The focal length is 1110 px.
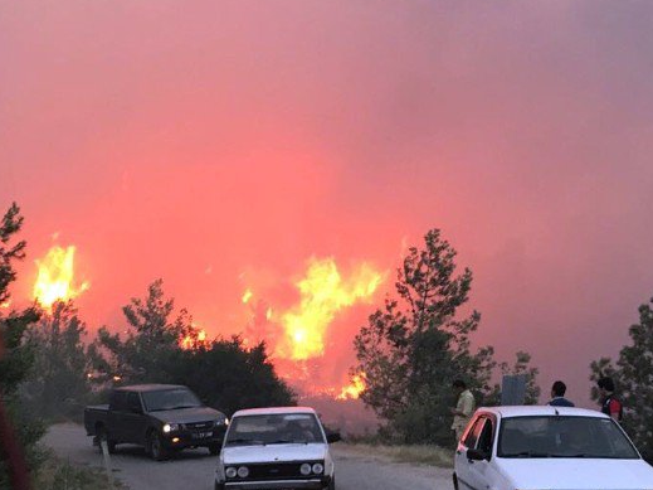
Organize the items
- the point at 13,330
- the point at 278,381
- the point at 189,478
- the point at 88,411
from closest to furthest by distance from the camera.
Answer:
the point at 13,330 → the point at 189,478 → the point at 88,411 → the point at 278,381

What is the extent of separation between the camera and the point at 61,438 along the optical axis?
3980 cm

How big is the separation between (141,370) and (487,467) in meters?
60.9

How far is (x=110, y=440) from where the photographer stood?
3235cm

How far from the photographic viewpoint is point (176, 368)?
51.9 metres

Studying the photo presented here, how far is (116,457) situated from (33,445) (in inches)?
560

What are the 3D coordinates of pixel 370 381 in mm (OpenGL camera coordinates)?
(2466, -7621, -61892)

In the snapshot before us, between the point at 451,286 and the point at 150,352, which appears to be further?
the point at 150,352

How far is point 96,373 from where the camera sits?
77458 millimetres

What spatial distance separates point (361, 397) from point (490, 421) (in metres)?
48.2

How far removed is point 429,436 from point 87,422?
15.6 meters

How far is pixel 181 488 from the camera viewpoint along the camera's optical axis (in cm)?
2168

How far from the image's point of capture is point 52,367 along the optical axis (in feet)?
260

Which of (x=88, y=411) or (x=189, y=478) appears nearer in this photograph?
(x=189, y=478)

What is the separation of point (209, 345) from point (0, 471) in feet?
139

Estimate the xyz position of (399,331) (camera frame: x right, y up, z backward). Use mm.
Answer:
(4087, -4873, -61995)

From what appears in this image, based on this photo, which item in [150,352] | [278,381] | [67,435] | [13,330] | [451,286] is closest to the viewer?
[13,330]

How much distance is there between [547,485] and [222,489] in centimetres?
640

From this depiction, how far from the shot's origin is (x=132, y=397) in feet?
103

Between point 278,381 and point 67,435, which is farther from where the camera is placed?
point 278,381

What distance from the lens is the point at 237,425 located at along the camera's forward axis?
18211 mm

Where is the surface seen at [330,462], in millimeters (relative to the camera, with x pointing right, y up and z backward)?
(58, -3371, -17041)

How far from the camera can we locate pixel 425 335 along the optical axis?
61.1 meters
